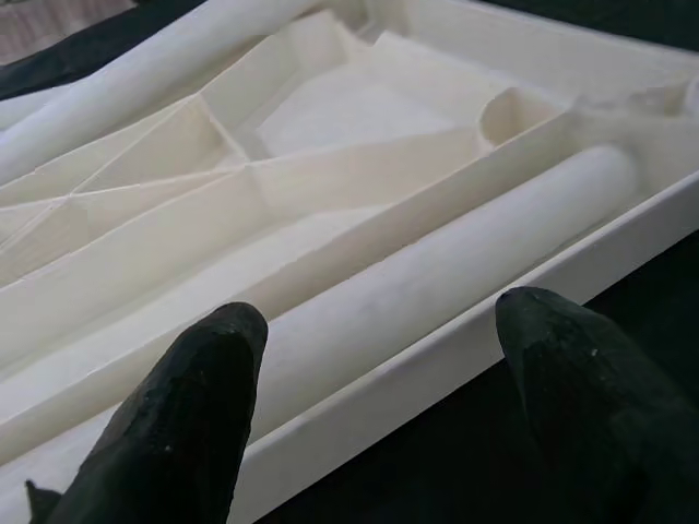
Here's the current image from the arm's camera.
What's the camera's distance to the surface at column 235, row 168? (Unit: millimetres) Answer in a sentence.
The surface at column 235, row 168 appears at a camera distance of 192 mm.
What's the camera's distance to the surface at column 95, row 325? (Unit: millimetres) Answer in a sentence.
The surface at column 95, row 325 appears at a camera distance of 189 mm.
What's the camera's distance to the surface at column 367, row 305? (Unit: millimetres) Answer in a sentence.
The surface at column 367, row 305 appears at a camera distance of 125 mm.
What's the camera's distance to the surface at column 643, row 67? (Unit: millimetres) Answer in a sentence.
The surface at column 643, row 67 appears at a camera distance of 147 mm.
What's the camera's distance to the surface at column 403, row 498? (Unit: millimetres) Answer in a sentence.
The surface at column 403, row 498 appears at a camera distance of 123 mm.
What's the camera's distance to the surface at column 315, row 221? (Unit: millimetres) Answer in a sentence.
The surface at column 315, row 221 appears at a camera distance of 196 mm.
